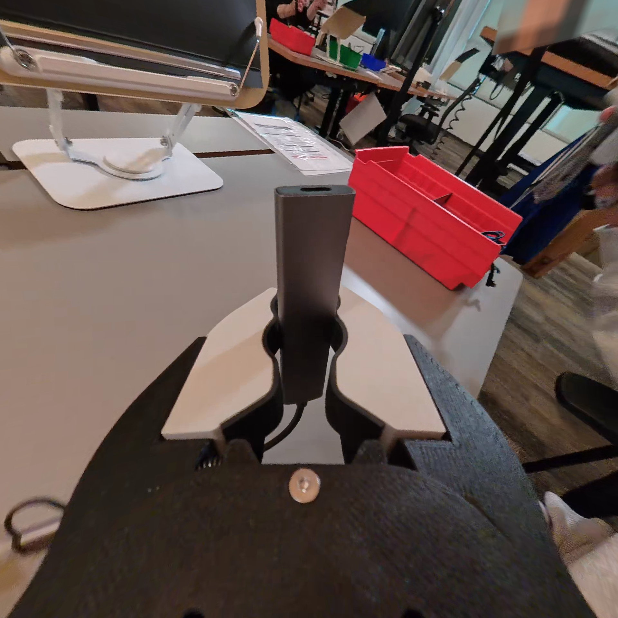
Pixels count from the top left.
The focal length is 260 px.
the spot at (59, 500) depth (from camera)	0.159 m
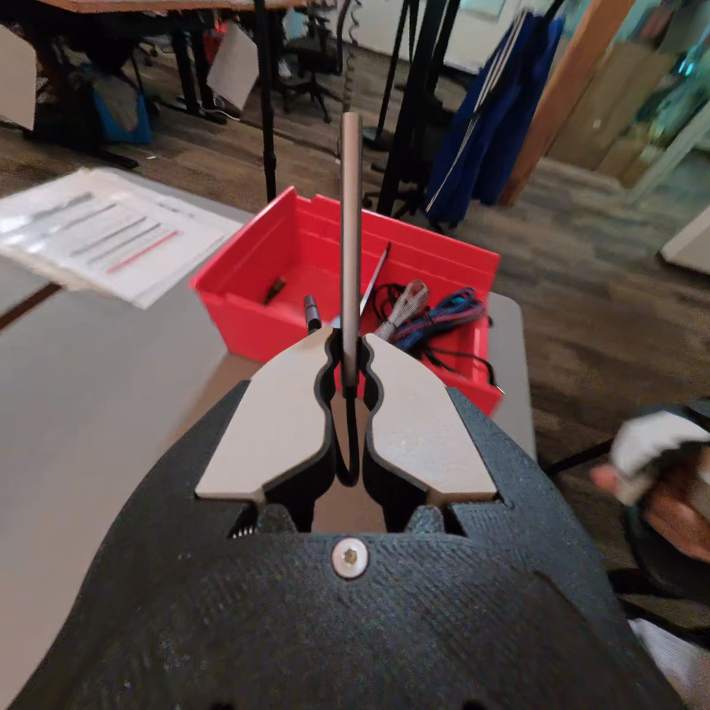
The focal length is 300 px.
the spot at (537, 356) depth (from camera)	1.467 m
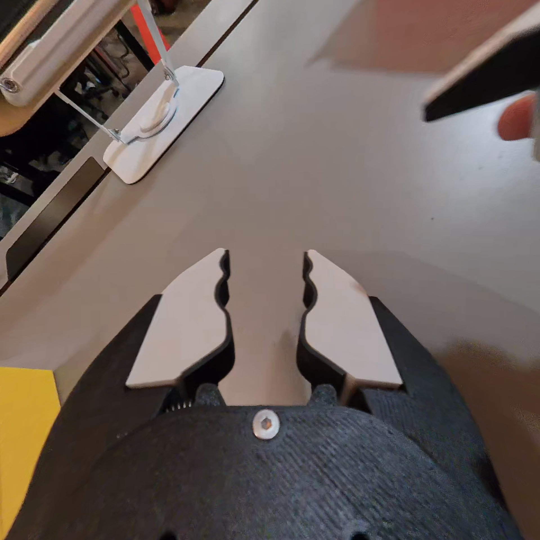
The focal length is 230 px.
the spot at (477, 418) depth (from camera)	0.117 m
